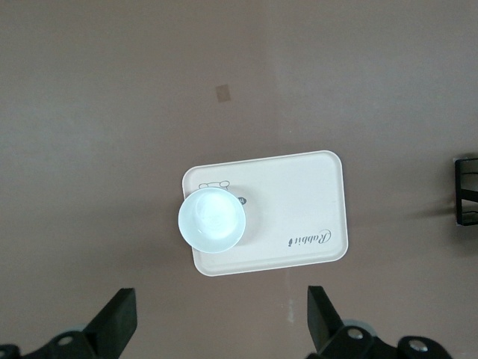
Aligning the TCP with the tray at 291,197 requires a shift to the right.
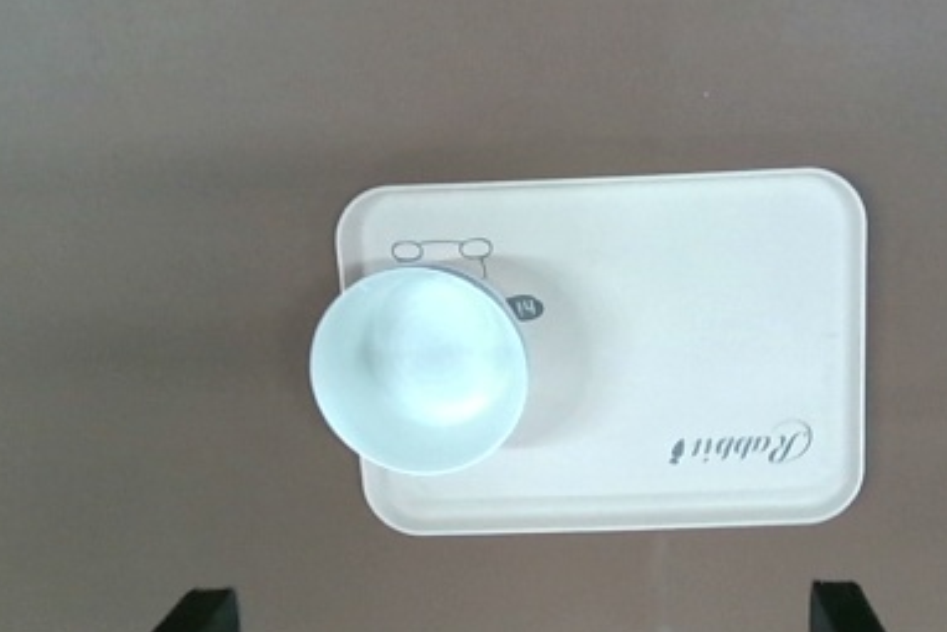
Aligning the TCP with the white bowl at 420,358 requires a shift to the left.
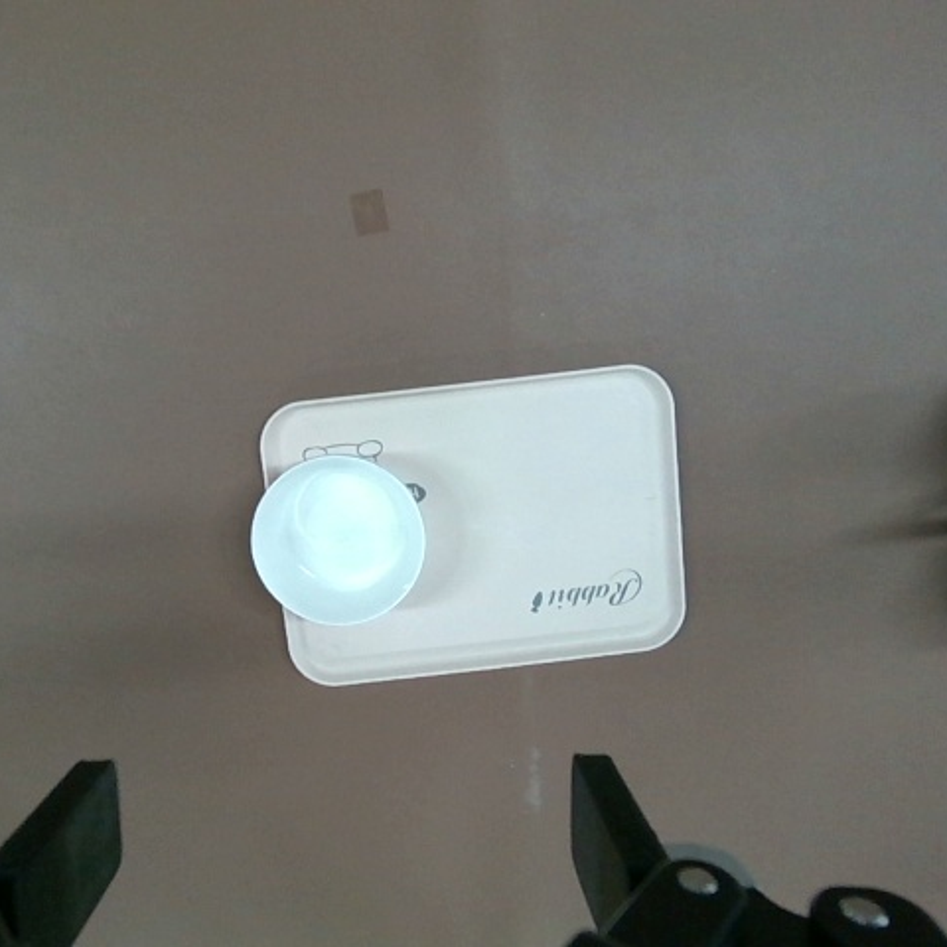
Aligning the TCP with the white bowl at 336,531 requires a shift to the left.
